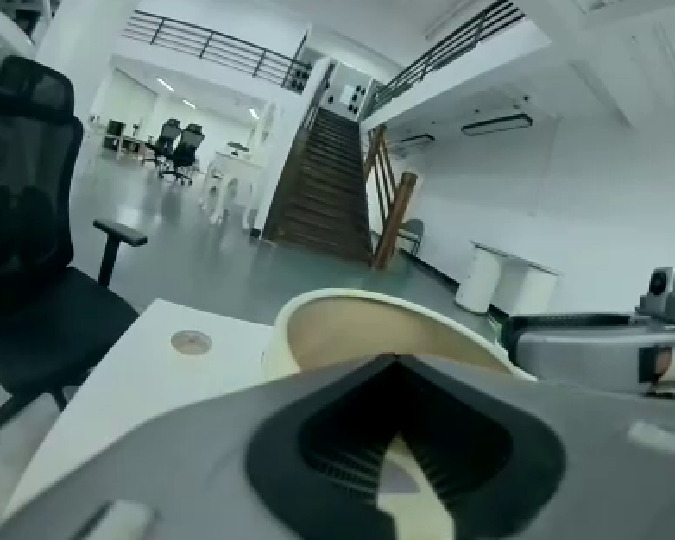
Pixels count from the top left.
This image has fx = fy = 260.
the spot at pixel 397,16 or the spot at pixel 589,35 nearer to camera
The spot at pixel 589,35 is closer to the camera.
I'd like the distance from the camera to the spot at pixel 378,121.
It's roughly 4.16m from the lens.
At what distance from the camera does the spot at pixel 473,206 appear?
I'd estimate 3.10m.
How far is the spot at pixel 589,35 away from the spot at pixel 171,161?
The distance is about 5.47m.
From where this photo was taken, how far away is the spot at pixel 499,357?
Maybe 0.18m.
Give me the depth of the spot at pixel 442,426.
Somewhere near 0.08m.
